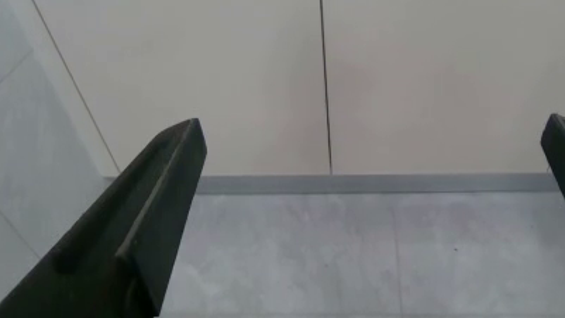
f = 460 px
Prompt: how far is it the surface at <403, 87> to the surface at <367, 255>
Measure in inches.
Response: 13.2in

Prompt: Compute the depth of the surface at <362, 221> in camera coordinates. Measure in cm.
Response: 92.8cm

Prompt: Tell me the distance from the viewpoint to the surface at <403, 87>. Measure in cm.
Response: 72.1cm

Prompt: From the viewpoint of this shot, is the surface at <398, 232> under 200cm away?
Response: yes

